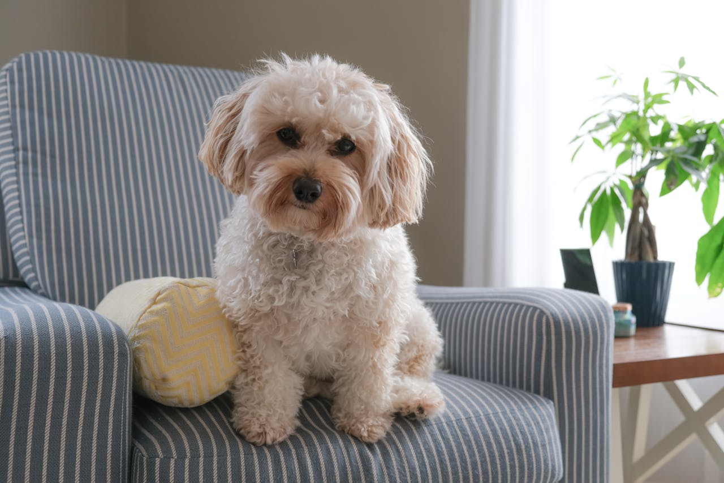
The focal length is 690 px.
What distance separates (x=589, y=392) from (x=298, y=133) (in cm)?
84

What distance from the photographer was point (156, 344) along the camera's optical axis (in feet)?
3.72

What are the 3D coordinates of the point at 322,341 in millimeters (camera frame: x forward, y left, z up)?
(1254, 73, -182)

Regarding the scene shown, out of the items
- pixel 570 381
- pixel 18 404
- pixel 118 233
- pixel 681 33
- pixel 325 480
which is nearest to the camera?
pixel 18 404

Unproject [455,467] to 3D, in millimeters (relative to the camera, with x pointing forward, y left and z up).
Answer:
(1233, -167, -406)

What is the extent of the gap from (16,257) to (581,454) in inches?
54.5

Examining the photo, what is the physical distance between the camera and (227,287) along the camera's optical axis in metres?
1.25

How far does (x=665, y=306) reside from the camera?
2014mm

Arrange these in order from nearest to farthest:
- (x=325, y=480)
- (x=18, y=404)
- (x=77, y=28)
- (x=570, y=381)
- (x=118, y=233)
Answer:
(x=18, y=404), (x=325, y=480), (x=570, y=381), (x=118, y=233), (x=77, y=28)

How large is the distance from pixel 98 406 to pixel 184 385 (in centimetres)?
15

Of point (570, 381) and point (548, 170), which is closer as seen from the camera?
point (570, 381)

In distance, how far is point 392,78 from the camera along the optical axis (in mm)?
2678

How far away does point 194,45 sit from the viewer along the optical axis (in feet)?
10.1

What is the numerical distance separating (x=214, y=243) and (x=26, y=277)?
461mm

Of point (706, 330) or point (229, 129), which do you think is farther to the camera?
point (706, 330)

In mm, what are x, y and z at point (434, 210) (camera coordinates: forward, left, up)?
(2684, -282, 122)

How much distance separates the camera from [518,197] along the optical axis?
2328 millimetres

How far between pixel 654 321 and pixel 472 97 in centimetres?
97

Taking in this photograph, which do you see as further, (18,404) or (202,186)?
(202,186)

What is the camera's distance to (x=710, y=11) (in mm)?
2119

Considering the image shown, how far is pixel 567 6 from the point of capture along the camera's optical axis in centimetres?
225

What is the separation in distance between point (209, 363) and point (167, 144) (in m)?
0.89

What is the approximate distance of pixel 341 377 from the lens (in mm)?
1324
